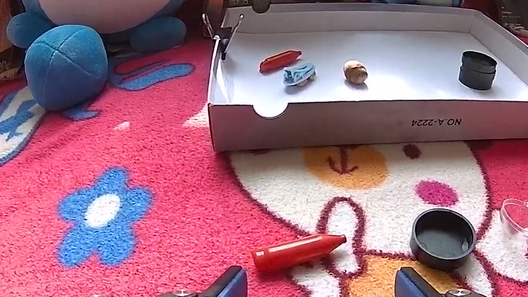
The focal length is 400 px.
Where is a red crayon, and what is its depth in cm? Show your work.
Position in the image: (288, 254)
Edges: (253, 262), (346, 239)
Size in pixels = sqrt((346 - 253)**2 + (262 - 239)**2) = 96 px
True size ~ 4.6 cm
Depth = focal length * true size / size in pixels = 400 * 4.6 / 96 = 19.2 cm
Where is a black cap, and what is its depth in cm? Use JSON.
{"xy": [441, 233], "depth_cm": 20.2}
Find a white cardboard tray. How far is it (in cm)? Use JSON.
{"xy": [438, 103], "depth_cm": 24.6}
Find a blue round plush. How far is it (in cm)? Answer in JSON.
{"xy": [67, 60], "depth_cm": 26.3}
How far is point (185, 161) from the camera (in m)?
0.244
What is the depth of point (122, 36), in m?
0.370
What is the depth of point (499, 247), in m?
0.200
